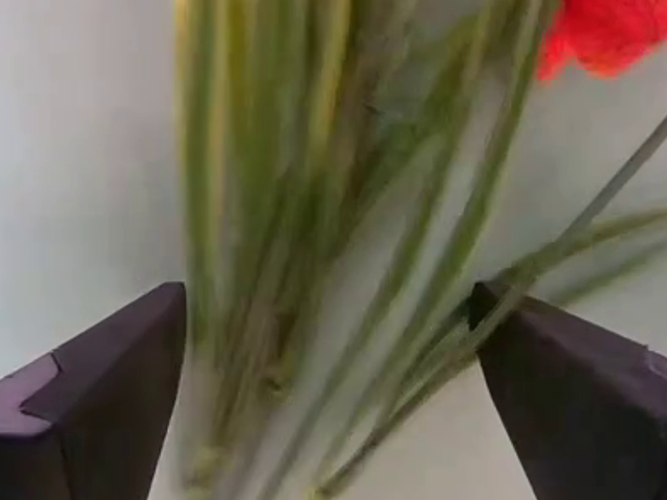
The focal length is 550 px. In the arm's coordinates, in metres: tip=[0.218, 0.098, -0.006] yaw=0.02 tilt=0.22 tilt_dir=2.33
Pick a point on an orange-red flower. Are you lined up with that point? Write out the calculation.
Orange-red flower: at (623, 12)
Going straight down, the gripper lands at: (346, 304)
Error right in the image ≈ 0.046 m
Error up in the image ≈ 0.056 m
Image right, in the arm's axes = (cos(yaw), sin(yaw)) = (cos(0.02), sin(0.02)) = (1.000, 0.020)
Image up, in the arm's axes = (-sin(yaw), cos(yaw)) = (-0.020, 1.000)
Move = error right * image right + error up * image up = 0.046 * (1.000, 0.020) + 0.056 * (-0.020, 1.000) = (0.045, 0.057) m
New position = tip + move = (0.218, 0.098) + (0.045, 0.057) = (0.263, 0.155) m
Length of the move = sqrt(0.045^2 + 0.057^2) = 0.073 m
Lined up (within 0.02 m)? 0.073 >= 0.02, so no
